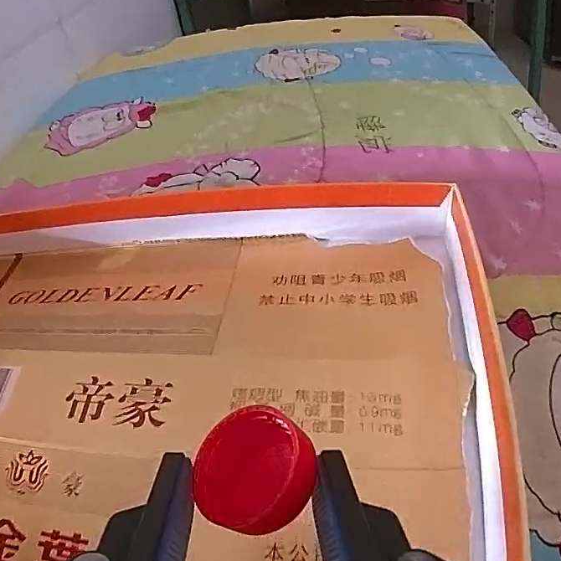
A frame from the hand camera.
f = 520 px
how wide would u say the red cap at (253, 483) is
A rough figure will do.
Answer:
26mm
